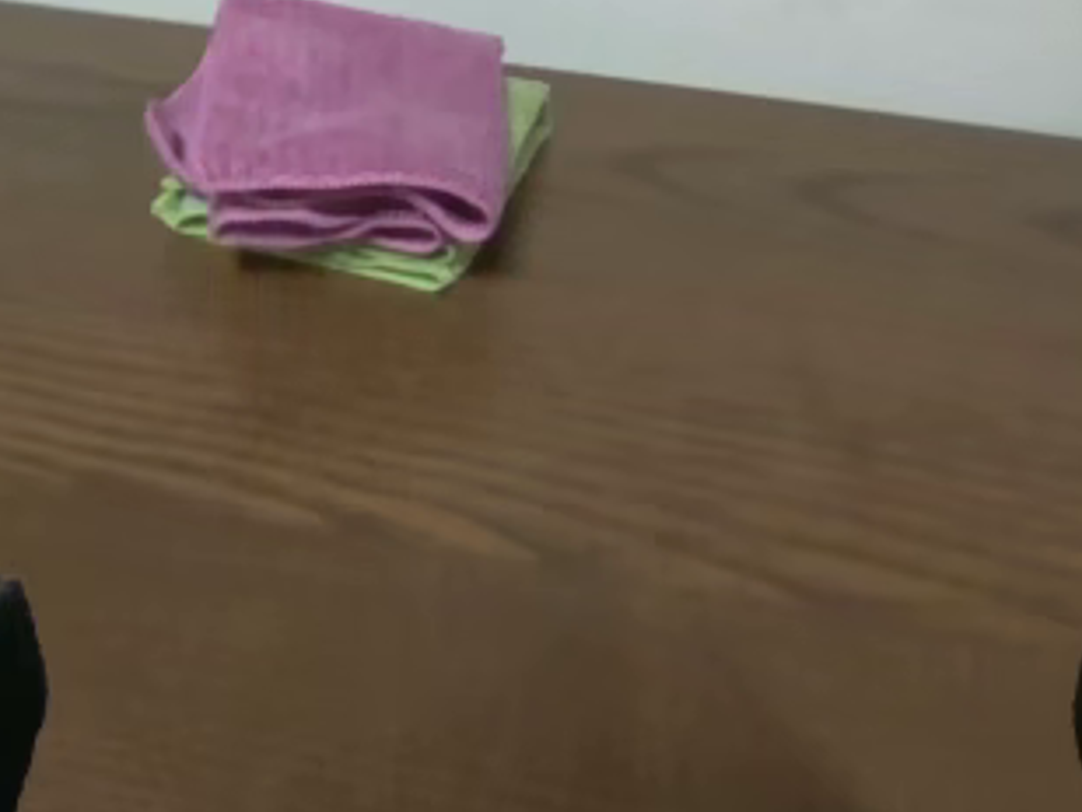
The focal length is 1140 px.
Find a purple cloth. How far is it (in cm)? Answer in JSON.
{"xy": [337, 127], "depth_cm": 42.2}
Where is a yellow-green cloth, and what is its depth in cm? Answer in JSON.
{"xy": [414, 271], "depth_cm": 43.8}
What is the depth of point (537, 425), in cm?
37.4
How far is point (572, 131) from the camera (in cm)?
56.9
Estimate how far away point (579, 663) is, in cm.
29.5
